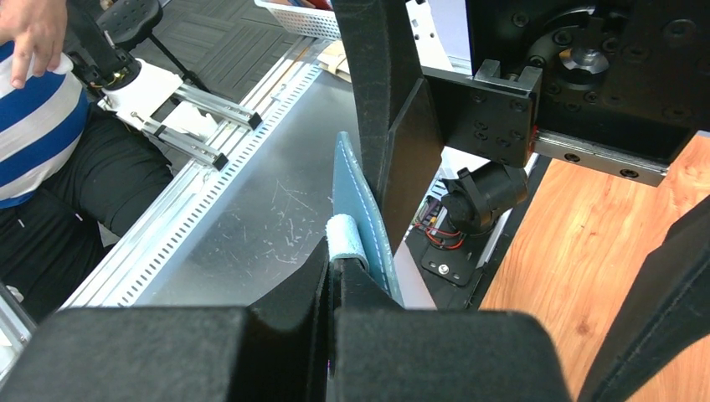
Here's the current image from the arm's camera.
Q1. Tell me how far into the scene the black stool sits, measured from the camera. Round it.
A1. About 156 cm.

